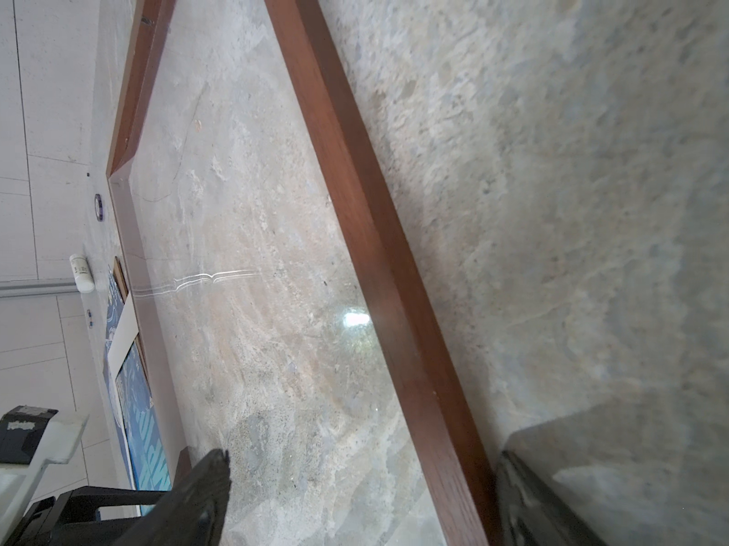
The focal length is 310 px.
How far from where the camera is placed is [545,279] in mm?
83

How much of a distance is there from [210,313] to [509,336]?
21.7 centimetres

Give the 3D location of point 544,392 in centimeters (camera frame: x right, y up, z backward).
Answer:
(5.1, -3.2, -8.4)

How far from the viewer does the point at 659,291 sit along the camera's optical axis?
68 millimetres

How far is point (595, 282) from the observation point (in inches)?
2.99

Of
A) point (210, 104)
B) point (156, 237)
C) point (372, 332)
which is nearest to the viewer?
point (372, 332)

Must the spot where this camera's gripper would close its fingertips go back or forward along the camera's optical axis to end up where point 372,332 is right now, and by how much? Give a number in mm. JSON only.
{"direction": "forward", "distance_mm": 35}

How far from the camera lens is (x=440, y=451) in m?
0.093

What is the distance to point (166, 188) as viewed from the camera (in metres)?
0.279

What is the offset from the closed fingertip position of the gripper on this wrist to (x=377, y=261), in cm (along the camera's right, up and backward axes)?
(0.6, 6.0, -1.5)

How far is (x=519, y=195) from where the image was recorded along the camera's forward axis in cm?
8.7

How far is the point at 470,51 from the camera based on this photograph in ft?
0.310

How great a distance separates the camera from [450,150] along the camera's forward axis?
0.100 metres

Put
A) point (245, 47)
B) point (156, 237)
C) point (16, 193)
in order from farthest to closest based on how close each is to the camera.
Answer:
point (16, 193)
point (156, 237)
point (245, 47)

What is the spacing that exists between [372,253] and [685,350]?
8.2 centimetres

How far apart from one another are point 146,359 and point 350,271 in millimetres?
302

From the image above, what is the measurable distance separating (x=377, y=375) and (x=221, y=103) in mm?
184

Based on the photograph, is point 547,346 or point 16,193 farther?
point 16,193

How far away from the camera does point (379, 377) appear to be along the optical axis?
12.4cm

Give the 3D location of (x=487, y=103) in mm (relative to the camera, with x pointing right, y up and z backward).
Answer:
(36, 46, -92)

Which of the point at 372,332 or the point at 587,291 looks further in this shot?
the point at 372,332

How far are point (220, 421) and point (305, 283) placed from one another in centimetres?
16.0

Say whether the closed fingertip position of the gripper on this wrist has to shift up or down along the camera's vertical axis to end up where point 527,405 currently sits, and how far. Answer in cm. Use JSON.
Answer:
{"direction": "up", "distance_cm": 2.0}

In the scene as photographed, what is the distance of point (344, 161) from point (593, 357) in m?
0.095

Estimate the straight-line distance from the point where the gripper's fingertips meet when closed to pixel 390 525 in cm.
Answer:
5.6

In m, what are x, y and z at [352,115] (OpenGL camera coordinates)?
(-0.005, 0.055, -0.120)

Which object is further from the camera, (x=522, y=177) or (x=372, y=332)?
(x=372, y=332)
